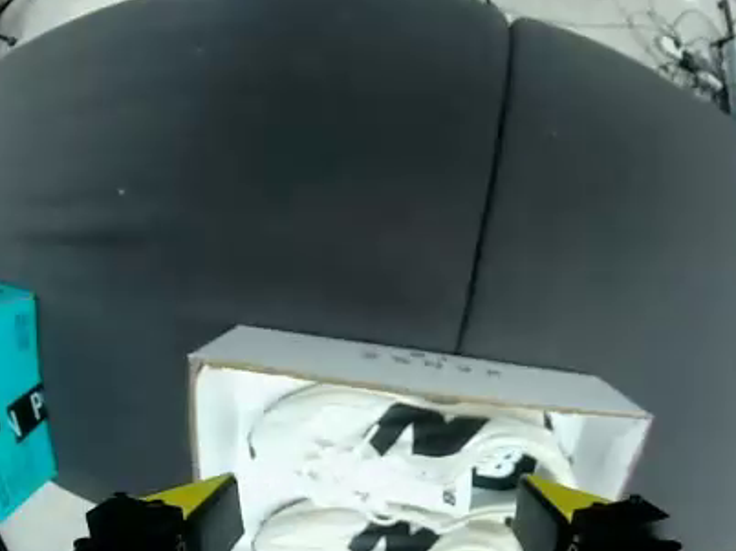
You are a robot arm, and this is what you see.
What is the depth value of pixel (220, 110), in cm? 35 centimeters
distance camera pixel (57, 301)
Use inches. 15 inches
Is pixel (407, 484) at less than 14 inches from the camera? yep
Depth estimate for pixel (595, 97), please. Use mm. 324 millimeters
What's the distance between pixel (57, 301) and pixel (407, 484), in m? 0.46 meters
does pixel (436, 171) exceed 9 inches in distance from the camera yep
